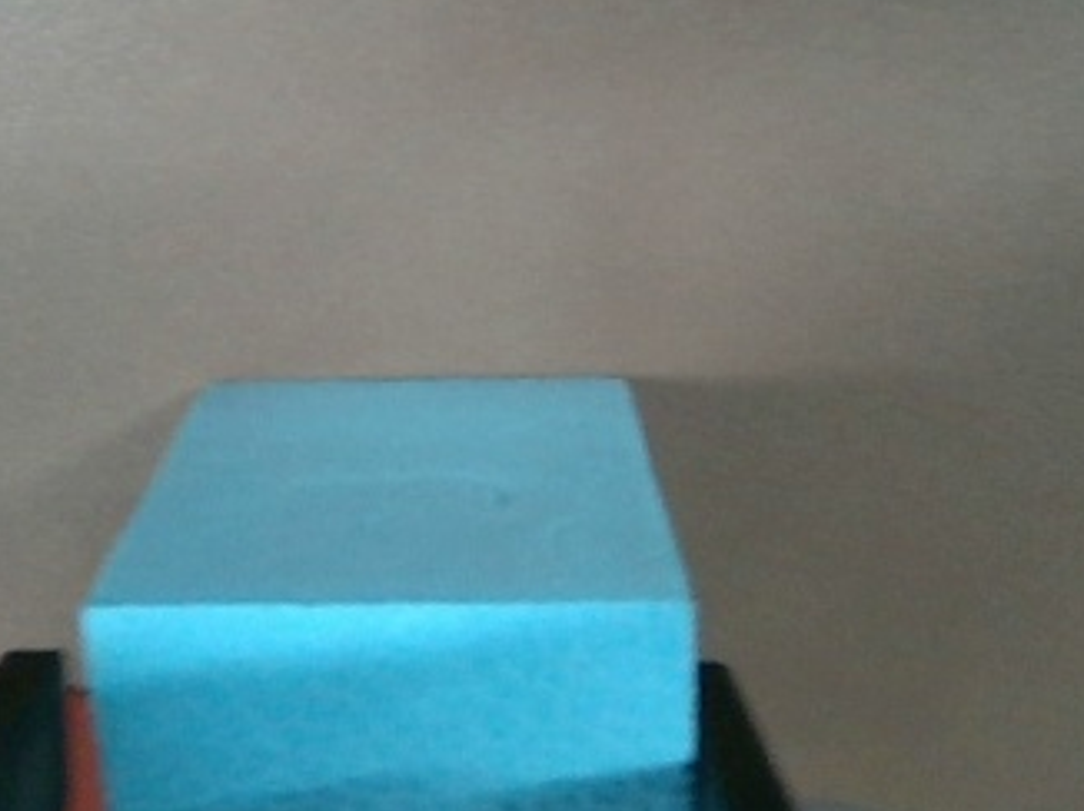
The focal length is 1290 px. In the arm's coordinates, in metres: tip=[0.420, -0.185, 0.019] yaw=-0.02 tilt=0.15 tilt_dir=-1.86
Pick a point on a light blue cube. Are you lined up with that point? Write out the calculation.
Light blue cube: at (387, 693)
Spot straight below the gripper: (365, 747)
Error right in the image ≈ 0.006 m
Error up in the image ≈ 0.030 m
Image right, in the arm's axes = (cos(yaw), sin(yaw)) = (cos(-0.02), sin(-0.02)) = (1.000, -0.020)
Image up, in the arm's axes = (-sin(yaw), cos(yaw)) = (0.020, 1.000)
Move = error right * image right + error up * image up = 0.006 * (1.000, -0.020) + 0.030 * (0.020, 1.000) = (0.007, 0.030) m
Target = tip + move = (0.420, -0.185) + (0.007, 0.030) = (0.427, -0.155) m
Distance to move = sqrt(0.007^2 + 0.030^2) = 0.031 m
Lined up (within 0.02 m)? 0.031 >= 0.02, so no
